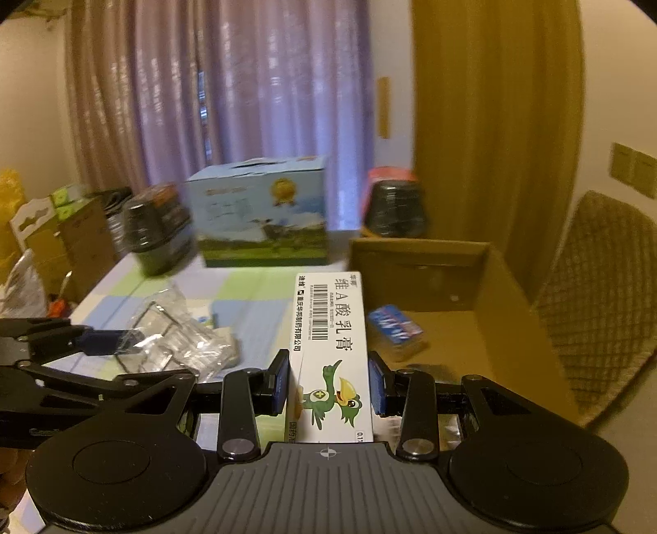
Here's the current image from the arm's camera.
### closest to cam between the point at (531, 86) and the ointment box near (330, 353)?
ointment box near (330, 353)

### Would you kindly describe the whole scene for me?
A black gripper is reaching over a table with a checked cloth in an indoor room. On the table are an open cardboard box, a carton with a handle, some clear plastic packaging and other packaged items. Curtains hang in the background, and a chair with a woven-looking cover stands to the right.

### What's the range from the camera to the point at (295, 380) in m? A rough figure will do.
0.13

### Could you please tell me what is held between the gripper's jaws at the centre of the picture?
It is a small box with Chinese writing, a barcode and a cartoon picture on it.

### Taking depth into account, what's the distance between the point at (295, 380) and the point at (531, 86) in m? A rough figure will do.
0.85

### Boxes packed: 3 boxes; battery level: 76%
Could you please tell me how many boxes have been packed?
3 boxes have been packed.

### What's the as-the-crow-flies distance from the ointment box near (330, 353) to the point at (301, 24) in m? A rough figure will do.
1.57

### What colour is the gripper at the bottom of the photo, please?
The gripper is black and dark grey.

